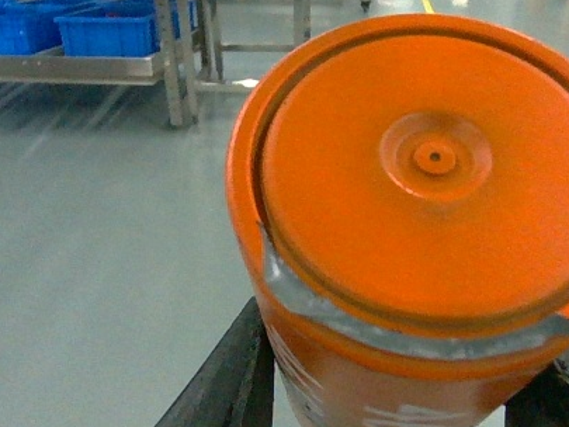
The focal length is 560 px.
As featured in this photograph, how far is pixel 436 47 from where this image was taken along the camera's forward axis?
0.07m

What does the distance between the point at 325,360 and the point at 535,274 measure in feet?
0.08

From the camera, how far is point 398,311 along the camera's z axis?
6.1 cm

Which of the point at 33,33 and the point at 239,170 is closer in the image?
the point at 239,170

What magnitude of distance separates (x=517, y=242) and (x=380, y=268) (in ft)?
0.05

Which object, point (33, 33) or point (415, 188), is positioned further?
point (33, 33)

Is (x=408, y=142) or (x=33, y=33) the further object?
(x=33, y=33)

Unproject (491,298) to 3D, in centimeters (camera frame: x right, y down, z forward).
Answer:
(2.2, 0.9, 6.0)

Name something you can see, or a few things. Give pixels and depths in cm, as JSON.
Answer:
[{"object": "orange cap", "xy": [440, 198], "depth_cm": 6.3}]

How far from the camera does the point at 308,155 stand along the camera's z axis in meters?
0.07

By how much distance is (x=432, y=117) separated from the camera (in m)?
0.06

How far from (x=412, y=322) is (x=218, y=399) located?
0.03m

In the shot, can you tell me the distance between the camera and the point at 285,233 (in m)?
0.06

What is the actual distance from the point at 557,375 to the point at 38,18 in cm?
253.4

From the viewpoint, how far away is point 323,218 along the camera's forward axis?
63 mm

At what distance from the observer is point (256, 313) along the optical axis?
0.08 m

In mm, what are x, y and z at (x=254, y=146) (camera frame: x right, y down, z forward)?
(-3, -8, 66)

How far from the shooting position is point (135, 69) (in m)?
2.17
